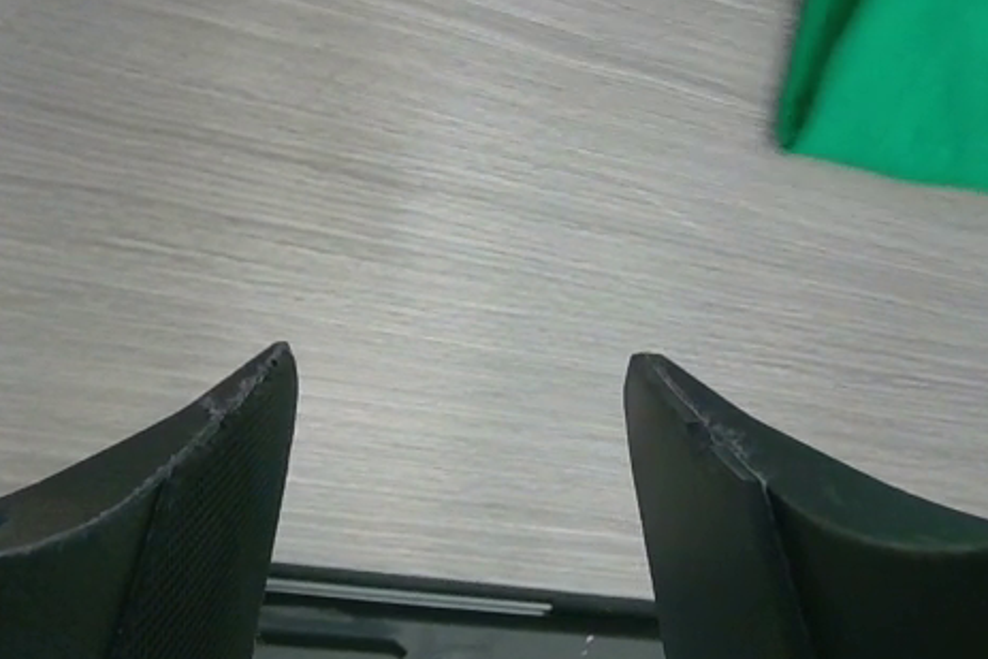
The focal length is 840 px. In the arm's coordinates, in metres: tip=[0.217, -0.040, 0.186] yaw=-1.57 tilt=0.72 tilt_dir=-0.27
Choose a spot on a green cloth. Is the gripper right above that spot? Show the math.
Green cloth: at (980, 47)
Going straight down, the gripper lands at: (368, 224)
Gap right in the image ≈ 0.261 m
Gap up in the image ≈ 0.068 m
Image right, in the arm's axes = (cos(yaw), sin(yaw)) = (cos(-1.57), sin(-1.57)) = (0.001, -1.000)
Image up, in the arm's axes = (-sin(yaw), cos(yaw)) = (1.000, 0.001)
Move = gap right × image right + gap up × image up = 0.261 × (0.001, -1.000) + 0.068 × (1.000, 0.001) = (0.068, -0.261) m
Goal = tip + move = (0.217, -0.040) + (0.068, -0.261) = (0.285, -0.301) m
Length of the move = √(0.068² + (-0.261)²) = 0.270 m
Lined up (within 0.02 m)? 0.270 ≥ 0.02, so no
